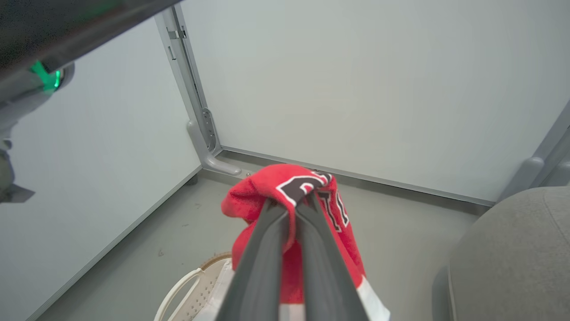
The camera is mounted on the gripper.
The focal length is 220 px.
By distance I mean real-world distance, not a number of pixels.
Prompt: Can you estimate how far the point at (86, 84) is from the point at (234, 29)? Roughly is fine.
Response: The distance is about 376 millimetres.

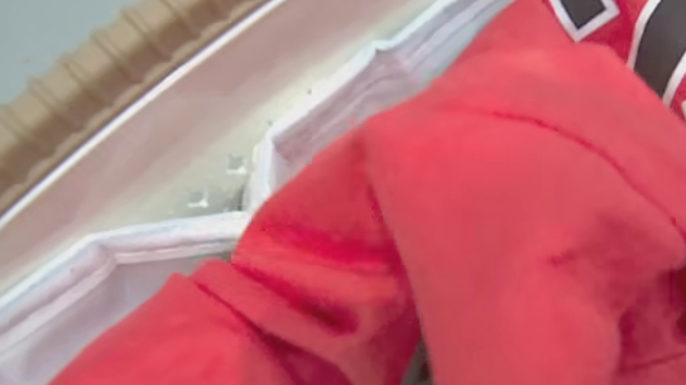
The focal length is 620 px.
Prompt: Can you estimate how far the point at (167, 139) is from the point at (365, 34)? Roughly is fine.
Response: The distance is about 53 millimetres.

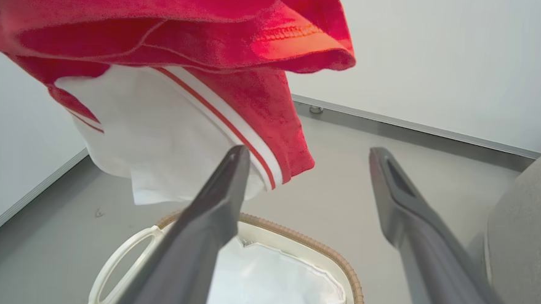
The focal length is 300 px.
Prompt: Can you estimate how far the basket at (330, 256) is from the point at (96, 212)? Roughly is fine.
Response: The distance is about 499 millimetres.

